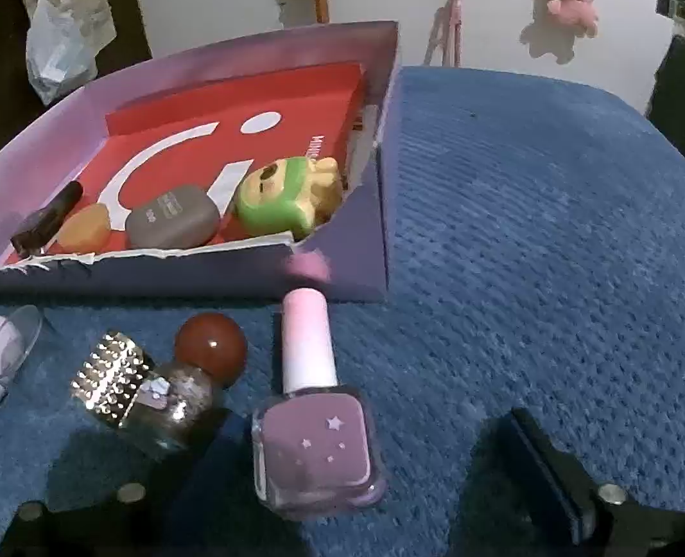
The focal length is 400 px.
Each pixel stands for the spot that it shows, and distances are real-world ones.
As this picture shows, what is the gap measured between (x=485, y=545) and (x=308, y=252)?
0.105 m

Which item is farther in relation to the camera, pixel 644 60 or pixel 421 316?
pixel 644 60

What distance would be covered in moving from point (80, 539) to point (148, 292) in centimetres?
12.5

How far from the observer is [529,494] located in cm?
7.7

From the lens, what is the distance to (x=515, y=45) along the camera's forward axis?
101.1 cm

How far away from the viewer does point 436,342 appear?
137 mm

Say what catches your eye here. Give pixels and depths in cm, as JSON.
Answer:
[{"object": "lilac nail polish bottle", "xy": [312, 433], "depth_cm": 10.0}, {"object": "box", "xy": [341, 262], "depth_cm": 13.4}, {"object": "studded cap", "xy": [112, 378], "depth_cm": 11.9}, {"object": "red ball", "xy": [211, 347], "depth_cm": 12.2}, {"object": "blue cloth", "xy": [591, 281], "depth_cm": 14.8}]

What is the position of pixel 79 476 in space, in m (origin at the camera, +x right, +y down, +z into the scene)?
(-0.103, 0.073, 0.112)

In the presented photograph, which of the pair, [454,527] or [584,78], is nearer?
[454,527]

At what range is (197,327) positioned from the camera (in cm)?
12.6

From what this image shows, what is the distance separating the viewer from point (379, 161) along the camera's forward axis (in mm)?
108

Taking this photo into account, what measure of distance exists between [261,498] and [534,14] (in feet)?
4.449

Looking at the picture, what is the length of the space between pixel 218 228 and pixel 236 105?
172 millimetres

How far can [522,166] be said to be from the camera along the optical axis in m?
0.216

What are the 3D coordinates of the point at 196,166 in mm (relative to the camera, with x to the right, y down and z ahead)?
(-104, -80, 257)

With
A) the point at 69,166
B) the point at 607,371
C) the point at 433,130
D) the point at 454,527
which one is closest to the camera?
the point at 454,527

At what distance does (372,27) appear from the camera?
0.839 feet

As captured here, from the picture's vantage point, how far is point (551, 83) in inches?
13.13
